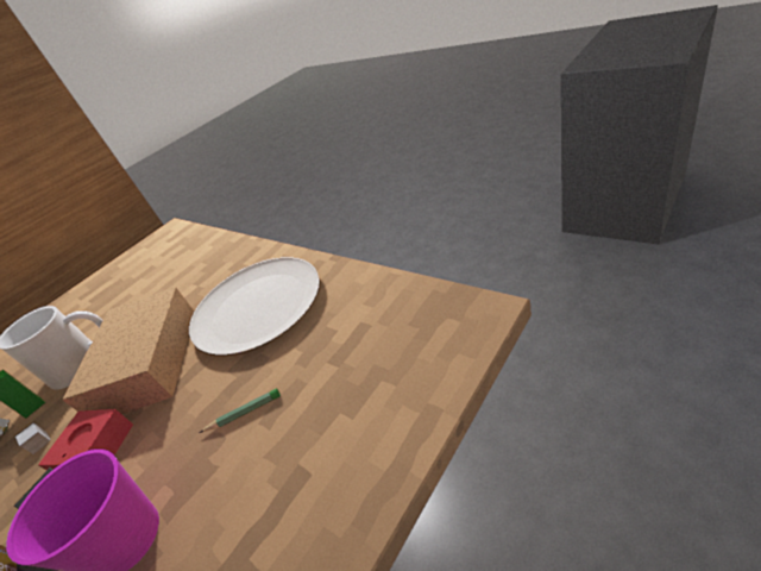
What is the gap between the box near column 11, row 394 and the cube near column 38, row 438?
6cm
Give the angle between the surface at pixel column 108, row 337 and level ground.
0 deg
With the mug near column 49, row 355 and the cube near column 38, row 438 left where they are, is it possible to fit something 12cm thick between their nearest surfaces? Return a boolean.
False
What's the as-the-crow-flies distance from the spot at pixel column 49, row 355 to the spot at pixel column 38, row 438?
11cm
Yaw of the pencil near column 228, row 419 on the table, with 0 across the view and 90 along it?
23 deg
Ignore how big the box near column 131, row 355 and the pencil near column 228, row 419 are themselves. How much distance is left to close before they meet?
9cm
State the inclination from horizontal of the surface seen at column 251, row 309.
0 deg
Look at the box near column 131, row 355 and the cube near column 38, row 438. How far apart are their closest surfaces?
6cm
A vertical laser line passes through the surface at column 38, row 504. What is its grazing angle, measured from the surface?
10 deg
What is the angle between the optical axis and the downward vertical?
52 deg
